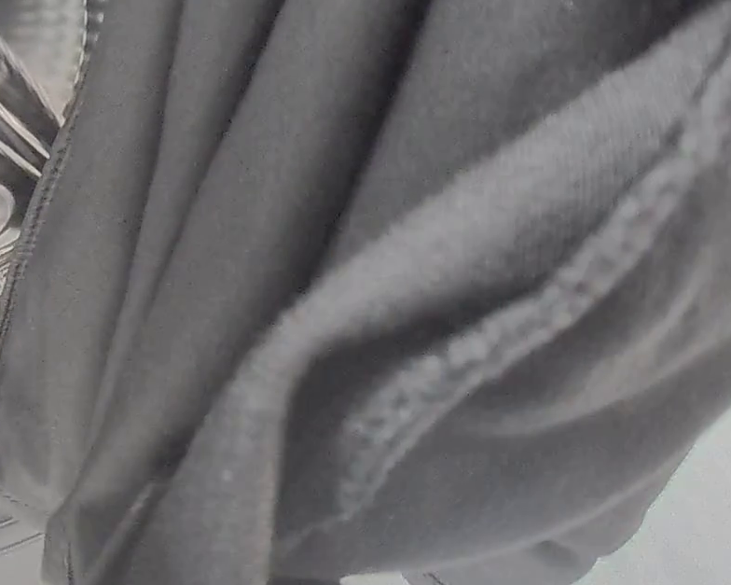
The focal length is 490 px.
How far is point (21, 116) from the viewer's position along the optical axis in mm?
342

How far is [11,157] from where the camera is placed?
356 millimetres

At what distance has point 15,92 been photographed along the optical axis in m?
0.325

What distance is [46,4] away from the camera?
31.7cm

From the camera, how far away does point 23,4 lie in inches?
11.65
